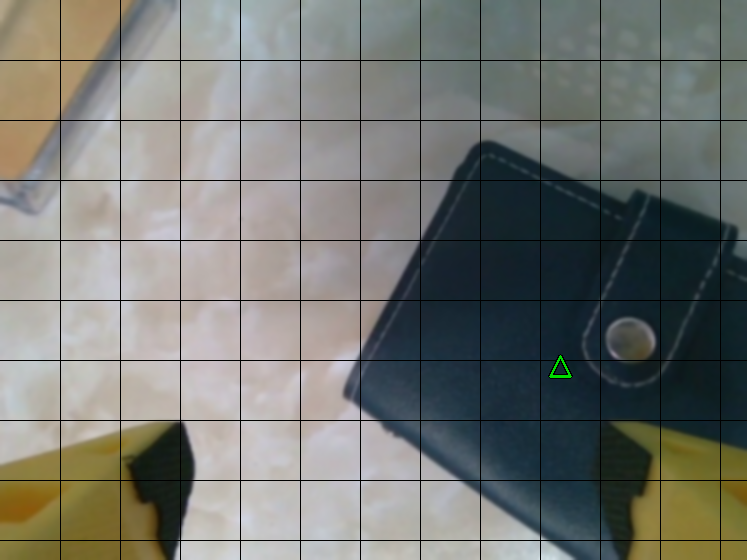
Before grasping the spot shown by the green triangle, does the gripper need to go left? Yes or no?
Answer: no
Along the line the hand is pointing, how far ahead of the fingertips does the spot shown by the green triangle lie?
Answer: approximately 24 mm
